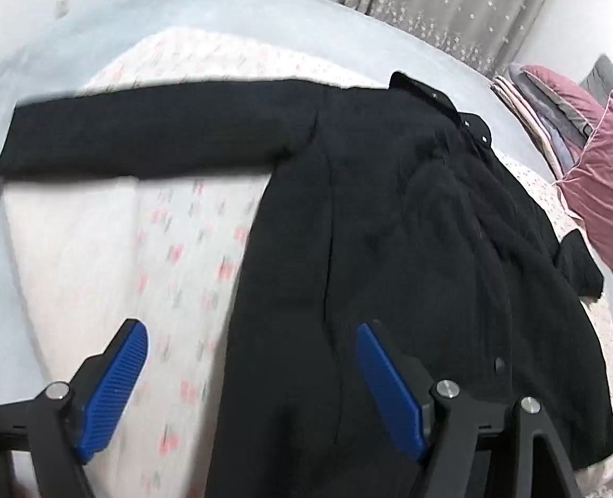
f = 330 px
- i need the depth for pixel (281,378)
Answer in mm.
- Around 207 mm
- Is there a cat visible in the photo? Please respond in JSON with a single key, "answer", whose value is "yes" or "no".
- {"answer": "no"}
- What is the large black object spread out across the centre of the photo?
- It is a long-sleeved black garment that resembles a coat.
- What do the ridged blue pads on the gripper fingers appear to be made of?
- The blue pads appear to be made of rubber or a similar flexible plastic.
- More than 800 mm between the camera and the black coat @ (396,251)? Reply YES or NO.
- NO
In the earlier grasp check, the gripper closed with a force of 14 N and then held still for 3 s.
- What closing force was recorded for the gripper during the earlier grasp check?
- 14 N
